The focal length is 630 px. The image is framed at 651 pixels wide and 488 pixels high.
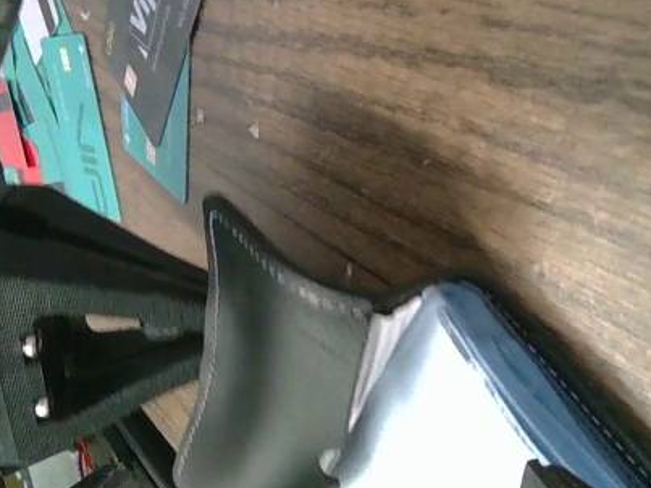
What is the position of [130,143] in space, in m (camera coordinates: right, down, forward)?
(-0.083, -0.043, 0.268)

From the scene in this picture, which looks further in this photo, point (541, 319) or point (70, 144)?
point (70, 144)

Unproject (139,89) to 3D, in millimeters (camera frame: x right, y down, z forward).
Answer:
(-72, -59, 245)

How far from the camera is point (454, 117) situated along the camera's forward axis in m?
0.133

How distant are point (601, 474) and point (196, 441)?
113 mm

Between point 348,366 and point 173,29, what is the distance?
0.138m

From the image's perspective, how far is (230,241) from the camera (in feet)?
0.488

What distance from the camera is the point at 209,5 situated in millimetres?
194

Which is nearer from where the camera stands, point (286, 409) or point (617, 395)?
point (617, 395)

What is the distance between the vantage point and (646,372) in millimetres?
113

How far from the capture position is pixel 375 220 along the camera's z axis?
0.160 m

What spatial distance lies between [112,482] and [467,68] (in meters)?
0.098

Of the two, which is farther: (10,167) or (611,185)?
(10,167)

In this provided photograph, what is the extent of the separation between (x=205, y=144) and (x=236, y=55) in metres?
0.039

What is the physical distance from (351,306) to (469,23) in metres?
0.060

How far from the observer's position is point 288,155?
0.182m

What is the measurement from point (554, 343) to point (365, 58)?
0.076 m

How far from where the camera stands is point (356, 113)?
0.156m

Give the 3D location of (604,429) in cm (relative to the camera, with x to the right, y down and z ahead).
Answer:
(5.4, 3.6, 12.0)

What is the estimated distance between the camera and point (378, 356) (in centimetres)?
13.0

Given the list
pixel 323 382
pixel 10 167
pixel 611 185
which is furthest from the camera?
pixel 10 167

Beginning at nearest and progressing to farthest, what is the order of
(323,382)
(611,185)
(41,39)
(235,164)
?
(611,185) < (323,382) < (235,164) < (41,39)

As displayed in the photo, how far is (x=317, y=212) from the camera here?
179 mm
